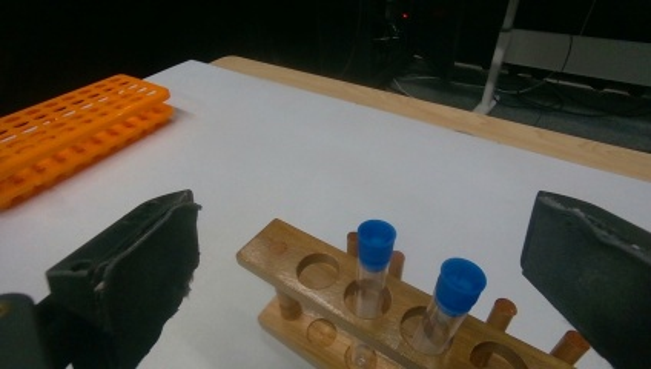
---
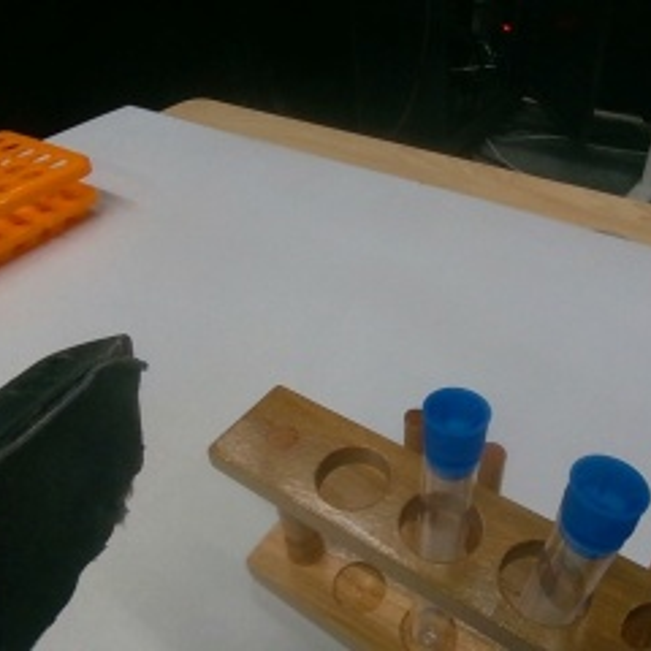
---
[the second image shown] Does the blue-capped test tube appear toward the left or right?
right

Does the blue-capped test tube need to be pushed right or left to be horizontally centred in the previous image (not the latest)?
left

